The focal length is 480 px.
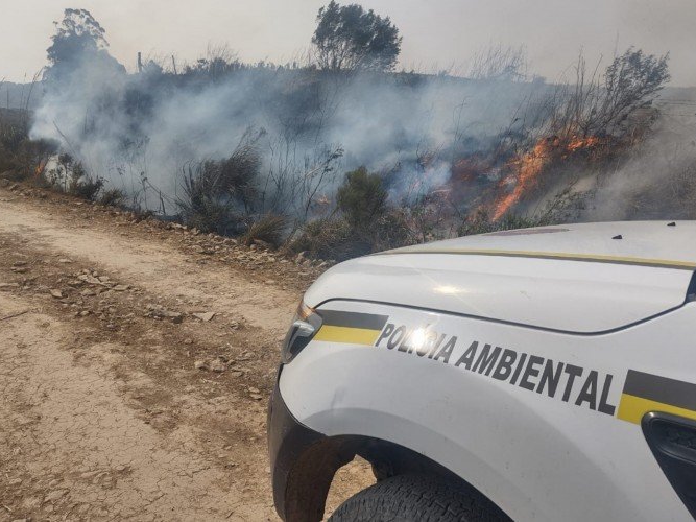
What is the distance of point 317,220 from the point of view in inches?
291

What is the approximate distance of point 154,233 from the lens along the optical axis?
23.2 feet

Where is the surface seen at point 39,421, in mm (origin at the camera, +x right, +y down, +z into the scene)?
(-1758, 911, 2633)

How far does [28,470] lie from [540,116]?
11.1 meters

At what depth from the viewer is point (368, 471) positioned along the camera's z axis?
2.51m

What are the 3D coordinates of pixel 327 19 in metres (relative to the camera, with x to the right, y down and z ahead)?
(-0.84, -9.52, 18.73)

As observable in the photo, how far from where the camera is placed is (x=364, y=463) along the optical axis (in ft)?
8.41

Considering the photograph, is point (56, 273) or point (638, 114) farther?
point (638, 114)

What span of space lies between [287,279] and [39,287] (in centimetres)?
252

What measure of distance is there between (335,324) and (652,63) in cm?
1050

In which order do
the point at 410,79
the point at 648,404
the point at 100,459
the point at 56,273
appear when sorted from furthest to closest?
1. the point at 410,79
2. the point at 56,273
3. the point at 100,459
4. the point at 648,404

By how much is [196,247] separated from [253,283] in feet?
5.02

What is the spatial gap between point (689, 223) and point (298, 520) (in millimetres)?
1643

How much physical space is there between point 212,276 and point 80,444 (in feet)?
9.80

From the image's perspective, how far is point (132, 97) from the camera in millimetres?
14249

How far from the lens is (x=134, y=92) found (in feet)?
47.5

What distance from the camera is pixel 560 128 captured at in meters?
9.91

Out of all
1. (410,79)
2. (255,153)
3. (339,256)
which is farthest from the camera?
(410,79)

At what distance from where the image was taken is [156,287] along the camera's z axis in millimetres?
4828

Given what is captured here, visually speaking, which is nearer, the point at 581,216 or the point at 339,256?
the point at 339,256

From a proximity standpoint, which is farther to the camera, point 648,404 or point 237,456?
point 237,456

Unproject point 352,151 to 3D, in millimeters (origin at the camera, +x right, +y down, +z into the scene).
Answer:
(94, -2733, 11937)

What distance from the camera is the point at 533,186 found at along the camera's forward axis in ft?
30.6
